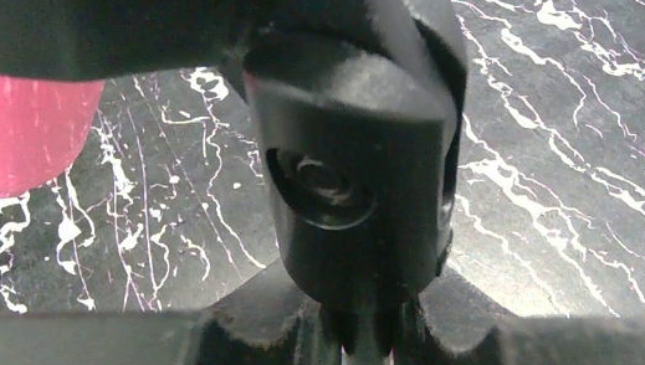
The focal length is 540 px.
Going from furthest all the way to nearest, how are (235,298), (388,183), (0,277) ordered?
(0,277)
(235,298)
(388,183)

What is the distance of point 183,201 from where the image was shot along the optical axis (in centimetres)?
40.3

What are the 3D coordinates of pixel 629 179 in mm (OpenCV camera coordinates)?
(224, -2, 370)

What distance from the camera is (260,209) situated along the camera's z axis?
1.288 feet

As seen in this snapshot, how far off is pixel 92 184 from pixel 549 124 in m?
0.353

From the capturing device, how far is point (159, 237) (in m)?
0.389

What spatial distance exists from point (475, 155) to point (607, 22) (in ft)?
0.658

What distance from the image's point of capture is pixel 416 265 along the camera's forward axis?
0.254 feet

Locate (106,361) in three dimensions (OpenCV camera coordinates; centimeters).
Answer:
(-1.3, 1.1, 3.3)

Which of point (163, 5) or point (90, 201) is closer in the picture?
point (163, 5)

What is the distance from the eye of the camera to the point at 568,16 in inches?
18.42

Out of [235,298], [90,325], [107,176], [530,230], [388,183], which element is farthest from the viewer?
[107,176]

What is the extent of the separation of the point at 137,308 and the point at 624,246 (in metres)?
0.323

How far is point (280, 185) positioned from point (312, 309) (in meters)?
0.026

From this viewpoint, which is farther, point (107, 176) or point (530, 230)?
point (107, 176)

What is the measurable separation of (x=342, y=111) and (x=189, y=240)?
13.58 inches

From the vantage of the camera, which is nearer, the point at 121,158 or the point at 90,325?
the point at 90,325

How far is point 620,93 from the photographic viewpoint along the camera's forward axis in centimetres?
41.3

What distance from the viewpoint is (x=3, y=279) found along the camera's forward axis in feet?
1.262

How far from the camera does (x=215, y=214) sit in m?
0.394

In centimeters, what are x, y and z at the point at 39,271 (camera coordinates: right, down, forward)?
(-19.1, 6.0, 38.5)

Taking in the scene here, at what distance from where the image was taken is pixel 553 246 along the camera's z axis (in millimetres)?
349

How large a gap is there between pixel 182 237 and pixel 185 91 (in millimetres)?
141
